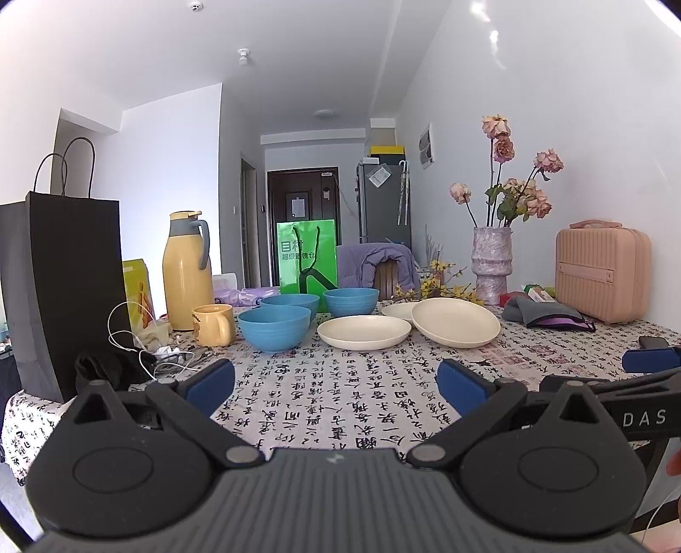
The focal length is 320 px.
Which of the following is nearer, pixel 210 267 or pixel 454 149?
pixel 210 267

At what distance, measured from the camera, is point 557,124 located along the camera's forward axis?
85.3cm

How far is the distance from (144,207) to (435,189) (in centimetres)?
297.1

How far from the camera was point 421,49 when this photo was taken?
2.145m

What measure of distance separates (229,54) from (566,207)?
9.520 ft

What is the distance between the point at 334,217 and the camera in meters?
5.232

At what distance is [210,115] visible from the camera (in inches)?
111.40

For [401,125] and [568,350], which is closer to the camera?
[568,350]

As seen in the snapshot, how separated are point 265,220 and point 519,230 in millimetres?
4331

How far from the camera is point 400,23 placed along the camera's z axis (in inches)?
70.82

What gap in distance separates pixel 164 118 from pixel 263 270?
2750 mm

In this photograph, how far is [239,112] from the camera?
348.1 cm

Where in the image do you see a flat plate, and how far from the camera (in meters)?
(364, 332), 0.711 meters

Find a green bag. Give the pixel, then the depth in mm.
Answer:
[307,260], 928 mm

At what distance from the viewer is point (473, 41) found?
132.2cm

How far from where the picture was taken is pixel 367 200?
347.0cm

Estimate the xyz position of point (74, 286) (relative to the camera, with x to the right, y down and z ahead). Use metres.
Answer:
(-0.434, 0.005, 0.393)

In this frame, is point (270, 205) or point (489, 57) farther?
point (270, 205)

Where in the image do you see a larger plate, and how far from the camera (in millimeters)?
(456, 328), 642 millimeters

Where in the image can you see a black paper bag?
(60,294)

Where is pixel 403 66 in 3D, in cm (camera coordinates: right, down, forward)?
(63.3, -208.2, 248.0)
